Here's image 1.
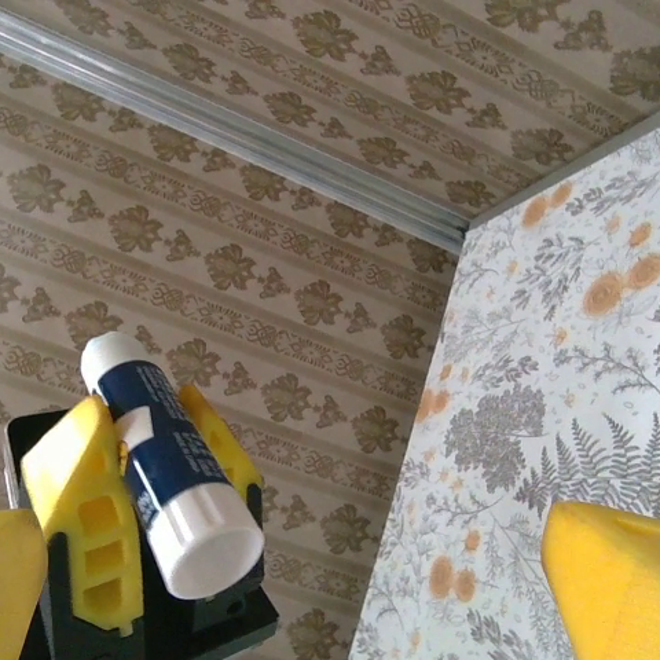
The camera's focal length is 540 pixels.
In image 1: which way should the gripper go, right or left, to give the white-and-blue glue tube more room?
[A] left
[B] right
[B] right
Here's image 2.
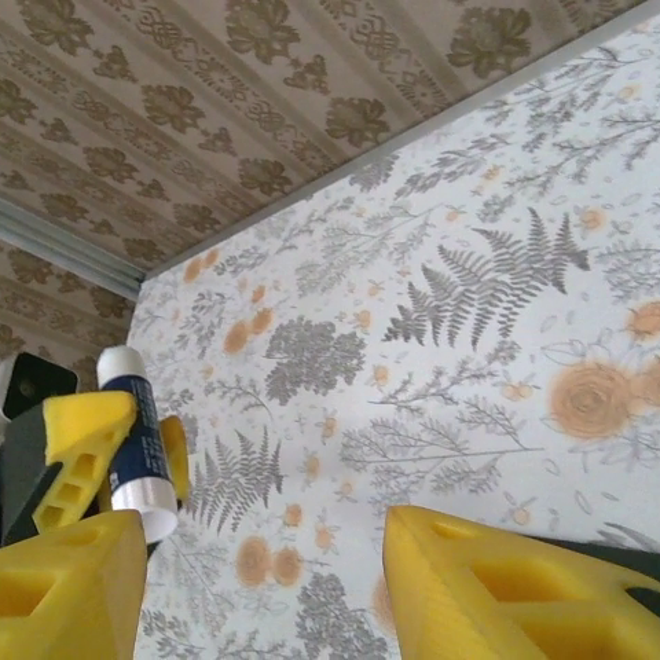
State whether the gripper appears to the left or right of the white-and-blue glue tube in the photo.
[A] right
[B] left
[A] right
